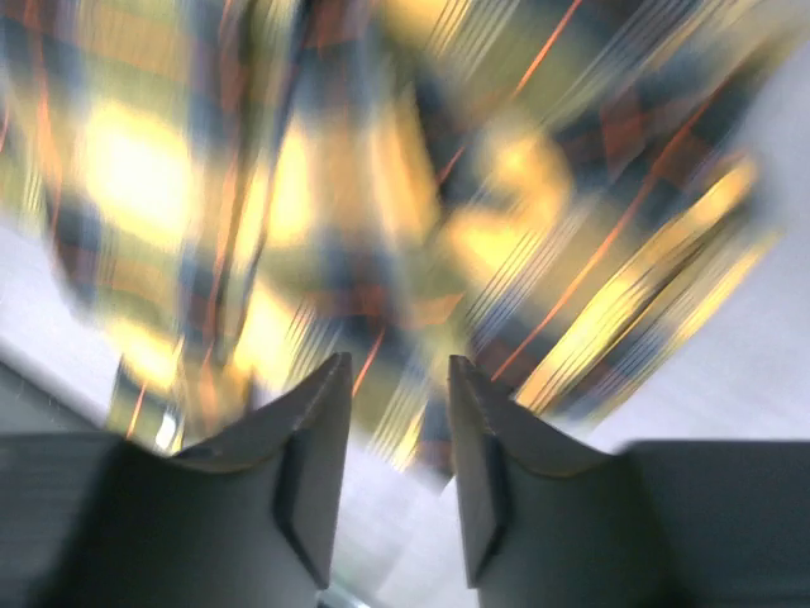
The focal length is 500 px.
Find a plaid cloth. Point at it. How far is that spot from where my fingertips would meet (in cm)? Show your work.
Where the fingertips would meet: at (397, 363), depth ≈ 14.9 cm
Plaid cloth: at (268, 186), depth ≈ 25.0 cm
Ahead = object depth - fingertip depth = 25.0 - 14.9 = 10.1 cm
Right of the fingertips ≈ -6.7 cm
Down from the fingertips ≈ -7.7 cm
Straight-line distance = √(ahead² + right² + down²) = √(10.1² + (-6.7)² + (-7.7)²) = 14.4 cm
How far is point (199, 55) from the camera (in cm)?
22.2
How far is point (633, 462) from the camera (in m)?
0.037
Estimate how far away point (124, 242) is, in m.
0.277
